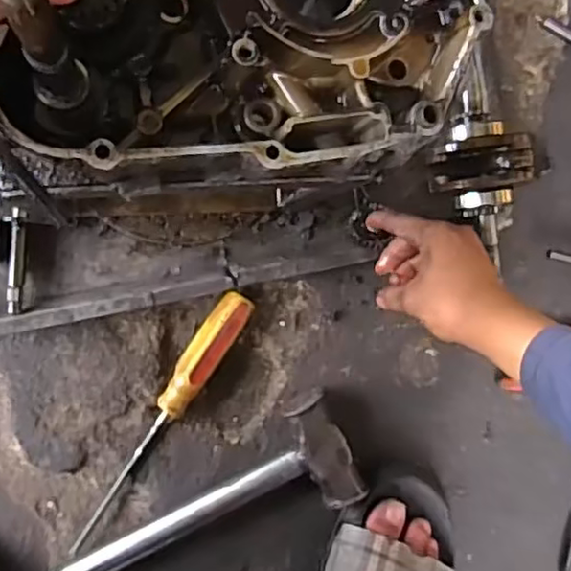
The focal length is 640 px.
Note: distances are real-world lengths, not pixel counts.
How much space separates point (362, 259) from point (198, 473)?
0.232 meters

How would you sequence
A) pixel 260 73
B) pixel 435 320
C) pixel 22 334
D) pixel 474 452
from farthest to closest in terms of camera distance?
pixel 474 452
pixel 22 334
pixel 435 320
pixel 260 73

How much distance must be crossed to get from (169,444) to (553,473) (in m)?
0.358

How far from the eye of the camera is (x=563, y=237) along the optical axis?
0.609m

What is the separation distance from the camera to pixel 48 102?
273 mm

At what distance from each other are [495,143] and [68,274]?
366 millimetres

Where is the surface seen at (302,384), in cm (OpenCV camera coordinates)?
(1.5, 8.8, 57.7)

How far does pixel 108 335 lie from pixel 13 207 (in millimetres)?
129

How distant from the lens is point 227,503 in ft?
1.756

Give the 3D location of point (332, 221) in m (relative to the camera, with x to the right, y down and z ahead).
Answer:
(0.042, -0.056, 0.566)

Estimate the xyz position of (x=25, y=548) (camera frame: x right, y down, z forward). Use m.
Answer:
(-0.220, 0.222, 0.554)

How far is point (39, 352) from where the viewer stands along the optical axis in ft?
1.736

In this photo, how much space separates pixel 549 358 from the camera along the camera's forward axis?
392 millimetres

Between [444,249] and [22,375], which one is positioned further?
[22,375]

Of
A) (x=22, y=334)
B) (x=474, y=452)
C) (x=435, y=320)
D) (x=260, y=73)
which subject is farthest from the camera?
(x=474, y=452)

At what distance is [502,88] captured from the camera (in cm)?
58.3

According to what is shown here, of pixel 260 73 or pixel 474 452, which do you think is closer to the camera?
pixel 260 73

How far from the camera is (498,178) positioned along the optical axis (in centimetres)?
51.5

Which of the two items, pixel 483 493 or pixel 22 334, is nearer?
pixel 22 334

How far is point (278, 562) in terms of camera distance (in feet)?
1.889

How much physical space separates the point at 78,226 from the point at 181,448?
20.7cm

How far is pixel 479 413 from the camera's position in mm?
608

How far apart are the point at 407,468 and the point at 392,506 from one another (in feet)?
0.125
